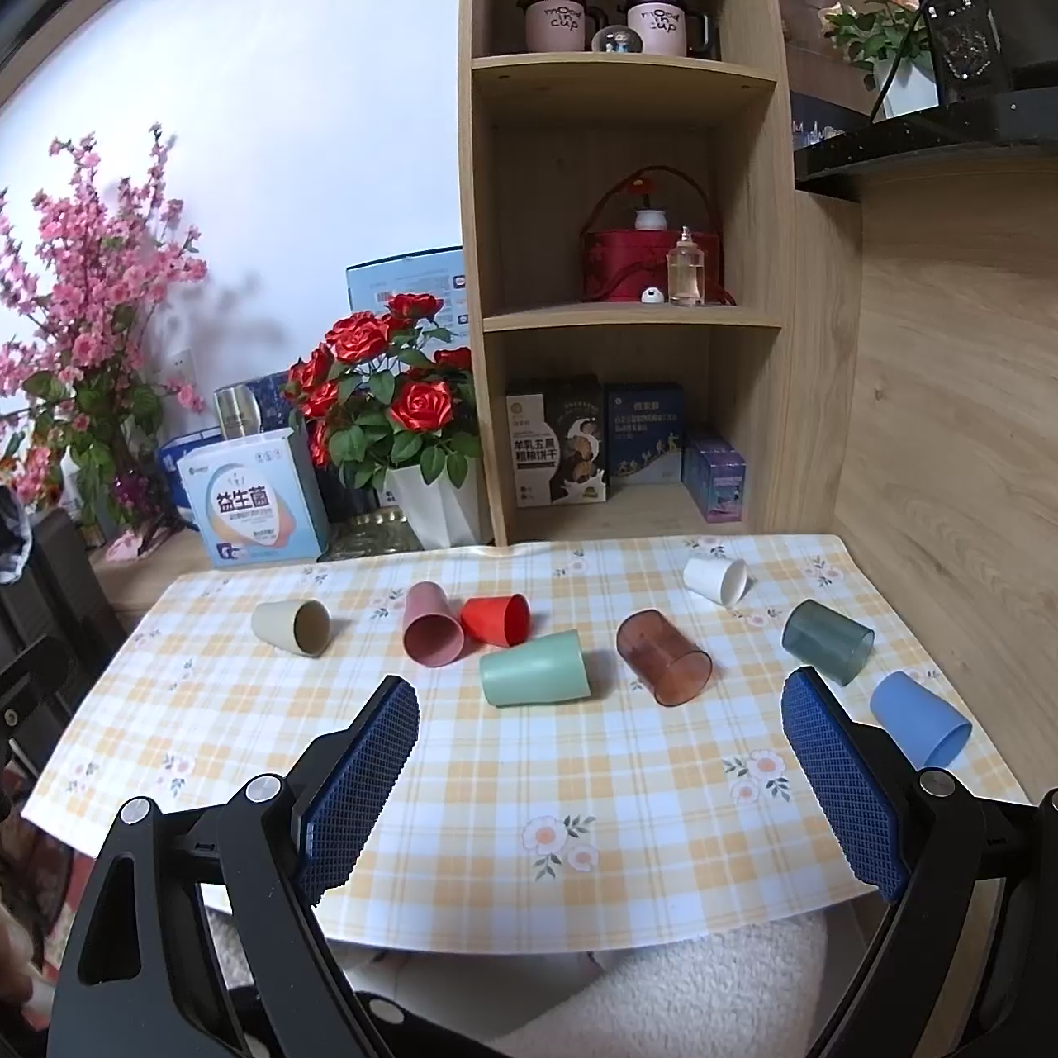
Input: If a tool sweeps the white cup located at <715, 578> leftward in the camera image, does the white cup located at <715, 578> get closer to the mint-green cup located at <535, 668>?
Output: yes
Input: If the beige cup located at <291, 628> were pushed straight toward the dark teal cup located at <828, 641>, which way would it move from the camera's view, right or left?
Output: right
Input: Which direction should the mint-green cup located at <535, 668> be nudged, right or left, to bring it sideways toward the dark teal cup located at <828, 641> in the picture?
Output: right
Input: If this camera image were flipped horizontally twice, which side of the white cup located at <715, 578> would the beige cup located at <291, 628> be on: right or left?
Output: left
